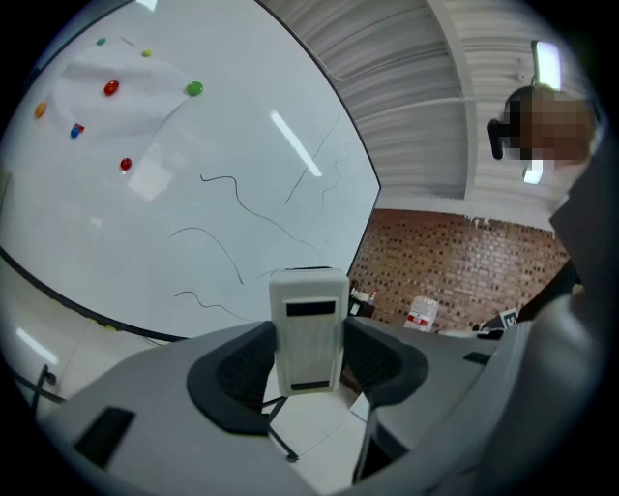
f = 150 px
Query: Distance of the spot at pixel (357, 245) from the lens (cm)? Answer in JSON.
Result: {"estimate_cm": 80.3}
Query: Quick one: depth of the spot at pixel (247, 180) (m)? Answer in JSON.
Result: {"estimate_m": 0.327}
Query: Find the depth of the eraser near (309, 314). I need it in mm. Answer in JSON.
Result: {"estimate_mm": 98}
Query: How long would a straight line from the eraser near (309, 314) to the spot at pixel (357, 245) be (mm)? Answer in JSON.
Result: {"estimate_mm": 756}
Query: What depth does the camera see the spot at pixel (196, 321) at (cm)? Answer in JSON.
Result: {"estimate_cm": 29.3}
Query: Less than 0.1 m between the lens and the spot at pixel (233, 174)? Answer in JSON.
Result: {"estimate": false}
